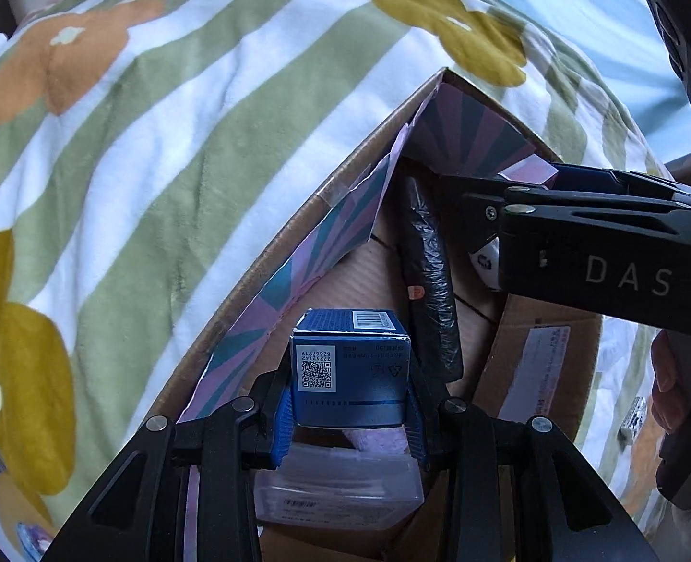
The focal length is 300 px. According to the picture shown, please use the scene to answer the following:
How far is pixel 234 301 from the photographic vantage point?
0.086 metres

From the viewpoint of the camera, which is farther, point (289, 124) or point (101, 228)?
point (289, 124)

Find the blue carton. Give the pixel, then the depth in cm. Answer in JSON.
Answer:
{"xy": [350, 370], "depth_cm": 8.7}

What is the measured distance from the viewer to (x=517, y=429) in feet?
0.219

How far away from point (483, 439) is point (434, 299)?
0.436 feet

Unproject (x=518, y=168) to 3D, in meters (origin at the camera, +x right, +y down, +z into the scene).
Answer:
(0.099, -0.065, 0.141)

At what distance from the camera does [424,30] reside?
258 millimetres

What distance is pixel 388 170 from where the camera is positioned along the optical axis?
0.451 ft

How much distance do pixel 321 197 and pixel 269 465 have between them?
0.089 meters

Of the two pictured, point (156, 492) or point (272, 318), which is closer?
point (156, 492)

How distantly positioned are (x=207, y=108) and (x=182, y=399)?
9.09 inches

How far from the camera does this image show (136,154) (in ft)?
0.568

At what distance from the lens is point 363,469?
13.0 cm

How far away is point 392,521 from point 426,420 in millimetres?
113

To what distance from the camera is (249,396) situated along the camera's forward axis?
8.4 cm

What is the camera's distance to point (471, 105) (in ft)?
0.533

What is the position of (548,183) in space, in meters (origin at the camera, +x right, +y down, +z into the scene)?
(0.113, -0.054, 0.130)

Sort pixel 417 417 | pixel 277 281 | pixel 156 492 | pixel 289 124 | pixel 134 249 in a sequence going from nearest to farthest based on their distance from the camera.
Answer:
1. pixel 156 492
2. pixel 417 417
3. pixel 277 281
4. pixel 134 249
5. pixel 289 124
